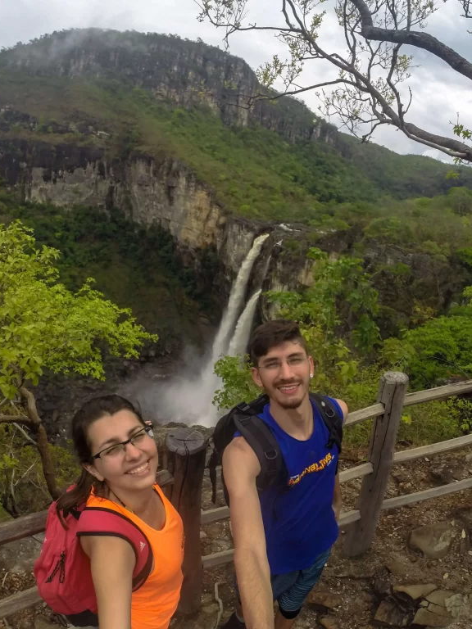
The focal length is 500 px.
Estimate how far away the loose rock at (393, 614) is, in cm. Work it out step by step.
Endpoints: (377, 607), (410, 622)
Physical size ~ 22.6 cm
Apparent size = sqrt((410 - 377)**2 + (622 - 607)**2) = 36 px
Depth = focal length * physical size / apparent size = 500 * 22.6 / 36 = 313.9 cm
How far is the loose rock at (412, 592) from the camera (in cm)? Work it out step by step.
Endpoints: (393, 590), (436, 588)
Physical size ~ 27.4 cm
Apparent size = sqrt((436 - 393)**2 + (590 - 588)**2) = 43 px
Depth = focal length * physical size / apparent size = 500 * 27.4 / 43 = 318.6 cm
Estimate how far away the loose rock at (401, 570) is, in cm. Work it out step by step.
Endpoints: (385, 565), (416, 572)
Physical size ~ 21.9 cm
Apparent size = sqrt((416 - 385)**2 + (572 - 565)**2) = 32 px
Depth = focal length * physical size / apparent size = 500 * 21.9 / 32 = 342.2 cm
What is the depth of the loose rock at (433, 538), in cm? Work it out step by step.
Endpoints: (409, 539), (452, 539)
Physical size ~ 30.9 cm
Apparent size = 452 - 409 = 43 px
Depth = focal length * physical size / apparent size = 500 * 30.9 / 43 = 359.3 cm
